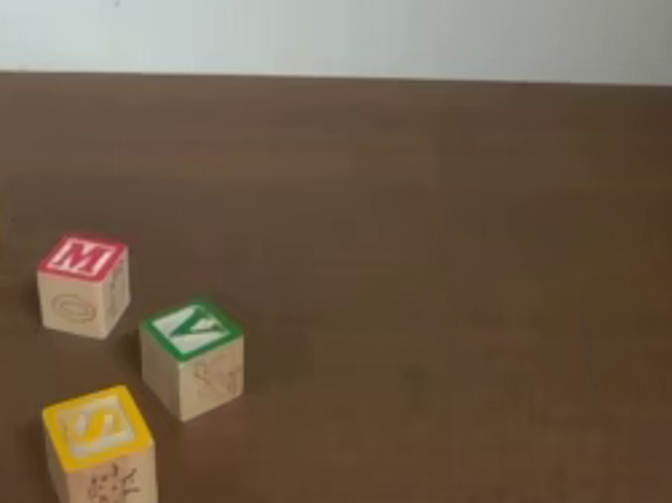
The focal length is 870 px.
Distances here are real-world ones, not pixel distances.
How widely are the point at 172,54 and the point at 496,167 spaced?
0.785ft

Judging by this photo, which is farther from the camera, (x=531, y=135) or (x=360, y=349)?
(x=531, y=135)

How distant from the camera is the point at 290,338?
0.381 m

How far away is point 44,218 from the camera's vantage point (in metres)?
0.444

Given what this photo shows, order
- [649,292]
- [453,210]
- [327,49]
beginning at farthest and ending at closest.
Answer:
[327,49] → [453,210] → [649,292]

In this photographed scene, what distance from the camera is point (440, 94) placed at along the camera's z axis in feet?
1.999

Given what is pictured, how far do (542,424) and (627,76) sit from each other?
0.373 m

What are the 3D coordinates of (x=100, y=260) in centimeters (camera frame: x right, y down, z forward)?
(-10.1, 0.4, 36.3)

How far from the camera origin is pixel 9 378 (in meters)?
0.344

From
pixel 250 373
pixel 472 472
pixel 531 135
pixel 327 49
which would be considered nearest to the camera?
pixel 472 472

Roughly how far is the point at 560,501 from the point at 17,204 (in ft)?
0.990

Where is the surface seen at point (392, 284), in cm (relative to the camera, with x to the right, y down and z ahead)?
(2.5, 1.5, 42.0)

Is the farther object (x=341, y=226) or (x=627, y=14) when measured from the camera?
(x=627, y=14)

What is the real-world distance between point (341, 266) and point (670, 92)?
336 millimetres

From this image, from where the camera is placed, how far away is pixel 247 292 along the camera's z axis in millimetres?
406

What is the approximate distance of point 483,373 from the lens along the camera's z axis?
0.375m

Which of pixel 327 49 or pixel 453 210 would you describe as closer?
pixel 453 210

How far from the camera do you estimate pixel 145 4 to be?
22.73 inches

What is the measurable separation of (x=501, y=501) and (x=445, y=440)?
3.1 centimetres

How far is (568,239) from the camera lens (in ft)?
1.534

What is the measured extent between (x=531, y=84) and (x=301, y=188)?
23.4 centimetres

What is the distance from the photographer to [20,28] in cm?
57.8

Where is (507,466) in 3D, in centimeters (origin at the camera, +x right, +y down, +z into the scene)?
(6.1, 7.8, 33.3)
